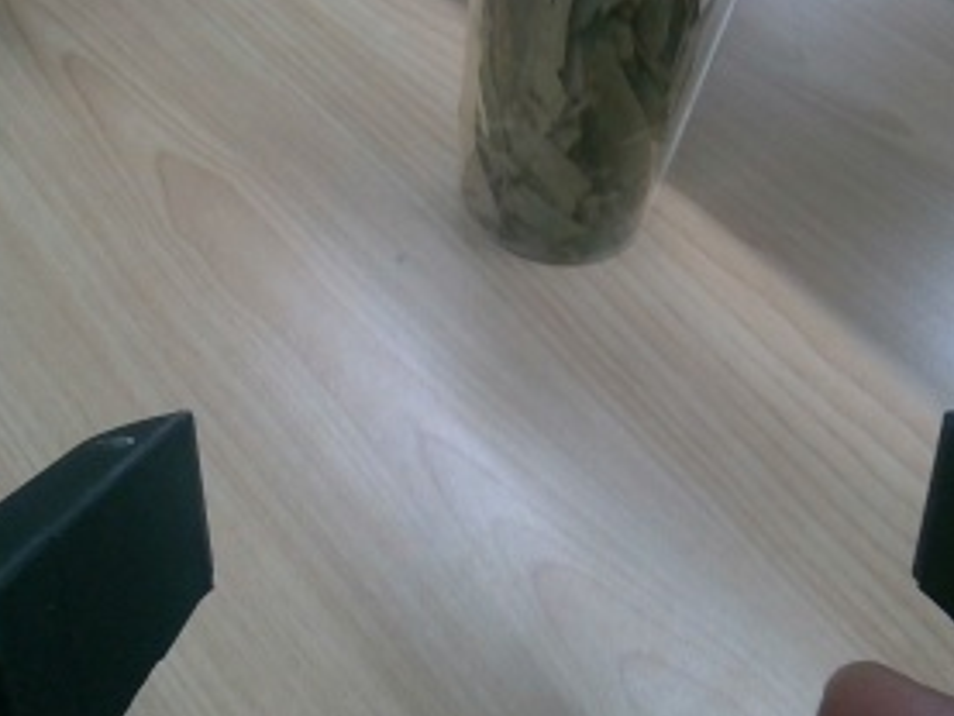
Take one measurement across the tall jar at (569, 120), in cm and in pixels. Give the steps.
True span ~ 6.2 cm
Edge pixels: (463, 120), (683, 120)
Span in the image = 683 - 463 = 220 px
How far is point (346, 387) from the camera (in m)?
0.21
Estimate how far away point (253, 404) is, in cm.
20.6
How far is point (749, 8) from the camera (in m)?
0.32
